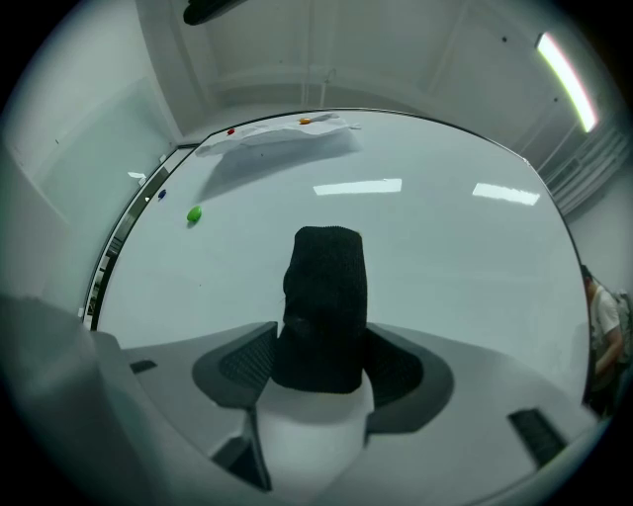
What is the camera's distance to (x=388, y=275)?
0.372 ft

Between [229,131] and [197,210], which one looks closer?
[197,210]

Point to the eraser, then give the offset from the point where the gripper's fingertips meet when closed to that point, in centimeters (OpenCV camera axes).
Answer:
[323, 302], offset (1.2, -2.0, -1.4)

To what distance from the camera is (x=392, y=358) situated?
64 mm

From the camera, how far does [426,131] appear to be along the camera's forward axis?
0.741ft

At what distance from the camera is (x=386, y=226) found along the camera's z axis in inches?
5.29

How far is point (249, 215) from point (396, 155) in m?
0.230

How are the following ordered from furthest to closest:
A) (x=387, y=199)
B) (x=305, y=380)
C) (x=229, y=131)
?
(x=229, y=131)
(x=387, y=199)
(x=305, y=380)

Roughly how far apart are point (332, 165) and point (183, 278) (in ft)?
0.819

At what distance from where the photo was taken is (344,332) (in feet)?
0.285

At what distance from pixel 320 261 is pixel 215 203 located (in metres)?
0.211

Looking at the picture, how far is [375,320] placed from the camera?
3.92 inches

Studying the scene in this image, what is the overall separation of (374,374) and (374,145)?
11.63 inches

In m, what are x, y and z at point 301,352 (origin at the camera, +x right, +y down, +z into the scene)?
(-0.010, 0.067, 0.088)

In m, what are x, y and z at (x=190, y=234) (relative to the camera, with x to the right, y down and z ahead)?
(-0.186, -0.026, 0.182)

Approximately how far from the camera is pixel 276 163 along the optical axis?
22.2 centimetres

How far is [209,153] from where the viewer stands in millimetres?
202

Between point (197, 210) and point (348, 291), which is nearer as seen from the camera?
point (348, 291)
